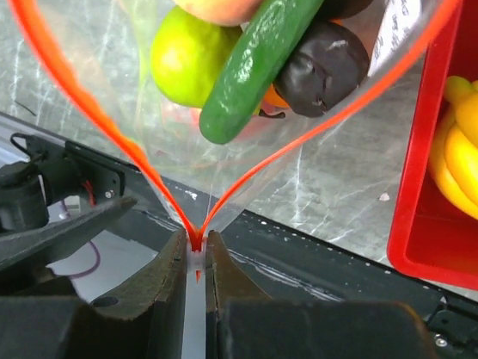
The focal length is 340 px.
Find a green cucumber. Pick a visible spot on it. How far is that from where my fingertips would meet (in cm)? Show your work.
Where the fingertips would meet: at (197, 238), depth ≈ 14.9 cm
Green cucumber: at (276, 29), depth ≈ 17.5 cm
Ahead = object depth − fingertip depth = 17.5 − 14.9 = 2.6 cm
Right of the fingertips ≈ 4.0 cm
Down from the fingertips ≈ -10.5 cm
Straight-line distance = √(ahead² + right² + down²) = √(2.6² + 4.0² + (-10.5)²) = 11.5 cm
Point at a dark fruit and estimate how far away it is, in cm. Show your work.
Location: (329, 71)
Edge pixels: (293, 51), (351, 91)
Span in the image = √((351 − 293)² + (91 − 51)²) = 70 px
Real span ≈ 4.1 cm
Distance from the camera = focal length × real span ÷ span in the image = 340 × 4.1 ÷ 70 = 19.9 cm
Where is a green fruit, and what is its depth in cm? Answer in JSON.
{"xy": [180, 43], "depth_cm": 23.0}
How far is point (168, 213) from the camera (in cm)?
45.9
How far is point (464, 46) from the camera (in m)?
0.253
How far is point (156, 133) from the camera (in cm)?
43.2
